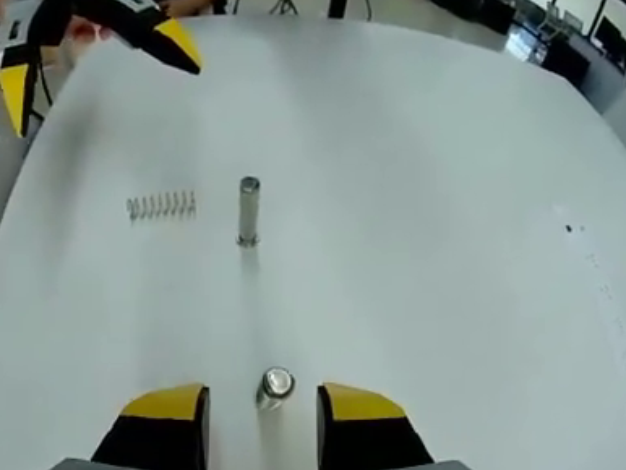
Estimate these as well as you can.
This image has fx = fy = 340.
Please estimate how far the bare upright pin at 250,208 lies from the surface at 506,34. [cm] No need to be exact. 559 centimetres
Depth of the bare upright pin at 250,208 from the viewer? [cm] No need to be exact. 21 centimetres
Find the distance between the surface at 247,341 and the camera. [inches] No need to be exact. 8 inches
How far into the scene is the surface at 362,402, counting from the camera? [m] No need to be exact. 0.09 metres
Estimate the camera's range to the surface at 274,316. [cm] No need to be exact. 21 centimetres
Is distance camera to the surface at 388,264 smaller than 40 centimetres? yep
